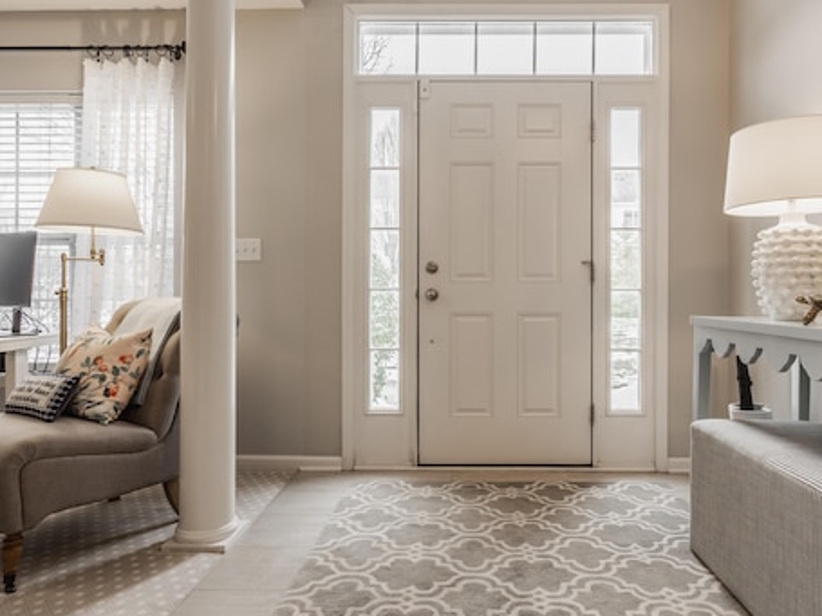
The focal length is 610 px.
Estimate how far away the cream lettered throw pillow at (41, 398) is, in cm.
220.3
